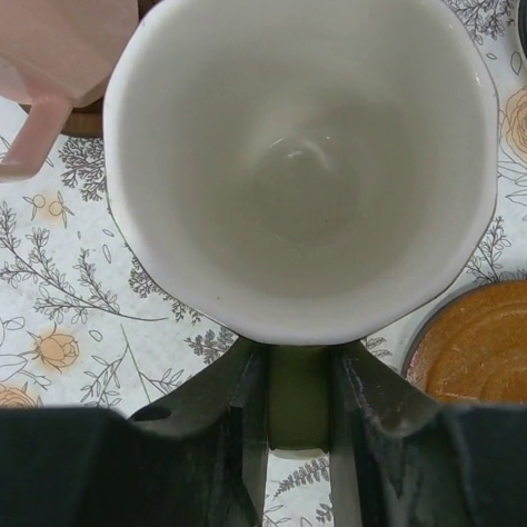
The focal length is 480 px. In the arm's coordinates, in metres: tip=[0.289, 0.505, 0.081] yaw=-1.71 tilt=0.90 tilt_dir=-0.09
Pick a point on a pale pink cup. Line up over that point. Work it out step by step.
Pale pink cup: at (27, 43)
Spot straight below the gripper: (298, 324)
Gap right in the image ~ -0.081 m
Gap up in the image ~ 0.086 m
Image right, in the arm's axes = (cos(yaw), sin(yaw)) = (cos(-1.71), sin(-1.71)) = (-0.139, -0.990)
Image up, in the arm's axes = (-sin(yaw), cos(yaw)) = (0.990, -0.139)
Move = gap right * image right + gap up * image up = -0.081 * (-0.139, -0.990) + 0.086 * (0.990, -0.139) = (0.096, 0.068) m
Target = tip + move = (0.289, 0.505) + (0.096, 0.068) = (0.385, 0.573) m
Distance to move = sqrt(0.096**2 + 0.068**2) = 0.118 m
Lined up already (within 0.02 m)? 0.118 >= 0.02, so no
